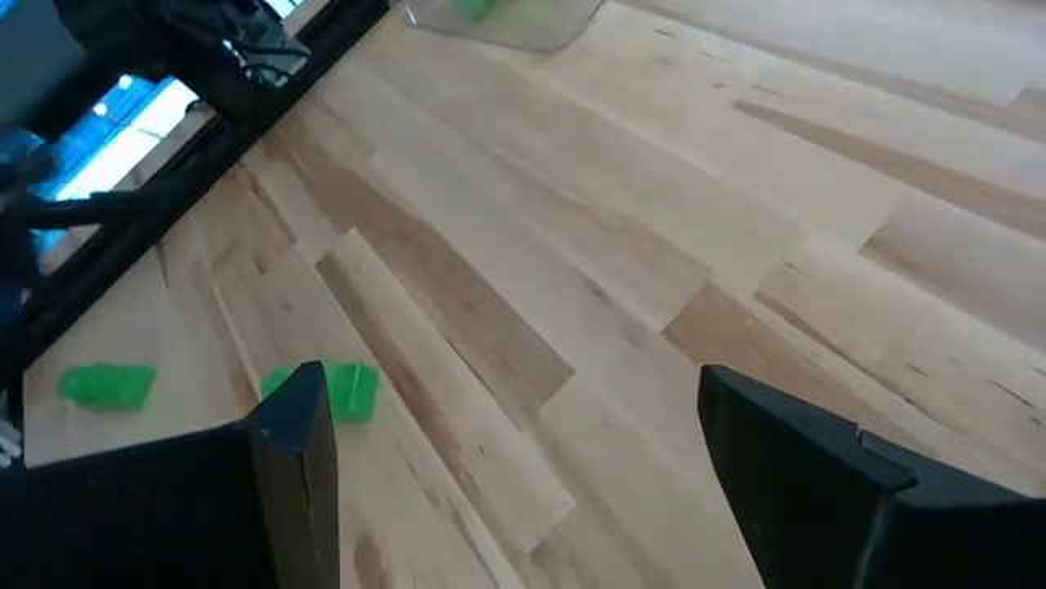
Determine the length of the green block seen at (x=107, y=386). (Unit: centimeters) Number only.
7.2
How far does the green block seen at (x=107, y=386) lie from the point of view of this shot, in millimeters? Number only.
421
